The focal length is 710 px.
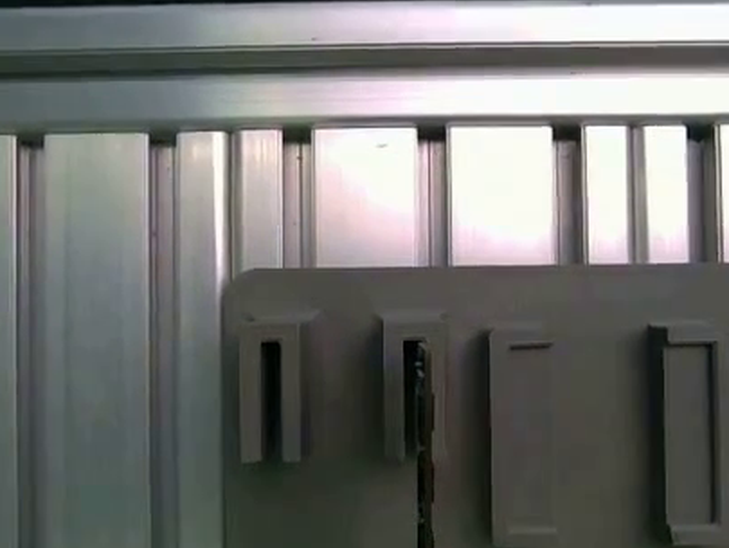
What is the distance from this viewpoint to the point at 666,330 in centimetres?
19.3

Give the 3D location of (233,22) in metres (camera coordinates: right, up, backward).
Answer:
(-0.039, 0.074, -0.212)

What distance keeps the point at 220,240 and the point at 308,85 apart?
5.3 centimetres

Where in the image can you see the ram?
[423,464]

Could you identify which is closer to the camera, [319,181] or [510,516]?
[510,516]

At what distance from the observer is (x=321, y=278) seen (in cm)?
20.3

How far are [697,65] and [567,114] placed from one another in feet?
0.137

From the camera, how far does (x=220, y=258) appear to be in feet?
0.690

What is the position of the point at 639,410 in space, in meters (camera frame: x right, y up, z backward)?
(0.078, -0.039, -0.200)

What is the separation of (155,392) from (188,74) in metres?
0.095

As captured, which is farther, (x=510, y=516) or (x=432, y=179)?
(x=432, y=179)

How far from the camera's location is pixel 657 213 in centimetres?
21.0

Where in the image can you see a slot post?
[414,383]

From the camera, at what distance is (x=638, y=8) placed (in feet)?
0.694

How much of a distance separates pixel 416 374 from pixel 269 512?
0.061 m

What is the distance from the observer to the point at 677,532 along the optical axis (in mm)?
188

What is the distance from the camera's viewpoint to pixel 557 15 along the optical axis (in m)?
0.211

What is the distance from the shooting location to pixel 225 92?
213 mm
